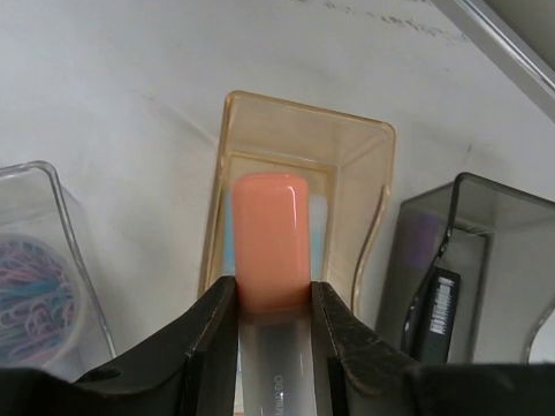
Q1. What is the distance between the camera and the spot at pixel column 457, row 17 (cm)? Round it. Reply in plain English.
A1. Estimated at 32 cm.

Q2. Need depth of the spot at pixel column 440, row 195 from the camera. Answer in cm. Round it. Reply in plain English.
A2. That's 23 cm.

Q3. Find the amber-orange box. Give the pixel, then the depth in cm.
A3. column 365, row 169, 23 cm

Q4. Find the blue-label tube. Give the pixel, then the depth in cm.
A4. I can't see the blue-label tube here.

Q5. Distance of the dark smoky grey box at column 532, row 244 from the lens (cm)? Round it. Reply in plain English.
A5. Somewhere near 25 cm.

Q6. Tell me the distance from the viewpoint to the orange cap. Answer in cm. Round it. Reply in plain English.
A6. It's 13 cm away.

